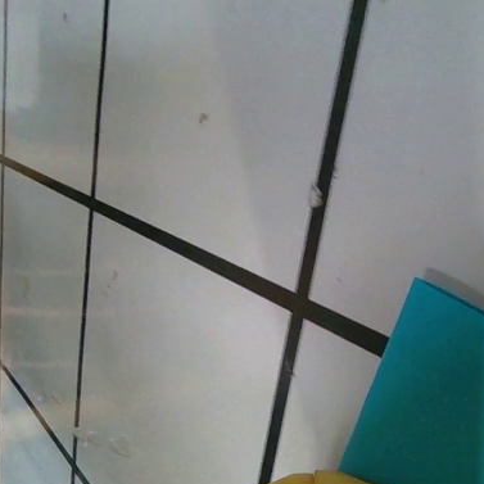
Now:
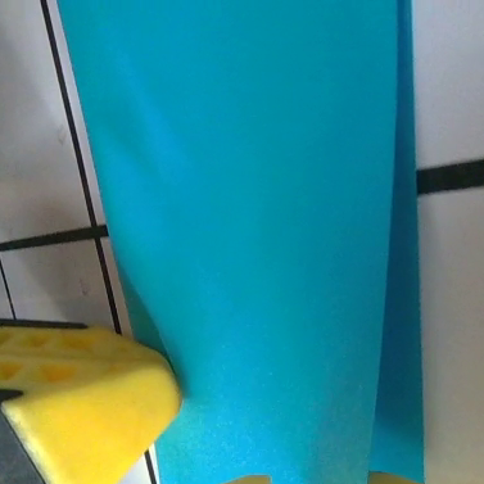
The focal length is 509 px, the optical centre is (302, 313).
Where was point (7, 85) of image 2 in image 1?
[166, 418]
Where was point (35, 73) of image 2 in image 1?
[215, 475]
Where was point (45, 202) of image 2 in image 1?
out of view
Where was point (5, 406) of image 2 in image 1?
out of view
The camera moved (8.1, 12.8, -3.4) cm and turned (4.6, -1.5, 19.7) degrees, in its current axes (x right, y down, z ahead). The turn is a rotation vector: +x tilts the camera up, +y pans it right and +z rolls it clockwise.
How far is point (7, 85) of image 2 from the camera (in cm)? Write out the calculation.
In image 1: (166, 418)
Lens distortion: small
Without the rotation = (166, 418) rotated by (-4.6, 1.5, -19.7) degrees = (228, 498)
Disparity in y = 498 - 85 = 413 px
Pixels from centre = 498 - 313 = 185 px
Depth = (focal length · move down - pixels from centre · move ahead) / disparity = (509 · 12.8 - 185 · (-3.4)) / 413 = (6515.2 - (-629)) / 413 = 7144.2 / 413 = 17.3 cm
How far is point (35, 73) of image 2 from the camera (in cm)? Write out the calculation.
In image 1: (215, 475)
Lens distortion: small
Without the rotation = (215, 475) rotated by (-4.6, 1.5, -19.7) degrees = (294, 538)
Disparity in y = 538 - 73 = 465 px
Pixels from centre = 538 - 313 = 225 px
Depth = (focal length · move down - pixels from centre · move ahead) / disparity = (509 · 12.8 - 225 · (-3.4)) / 465 = (6515.2 - (-765)) / 465 = 7280.2 / 465 = 15.7 cm
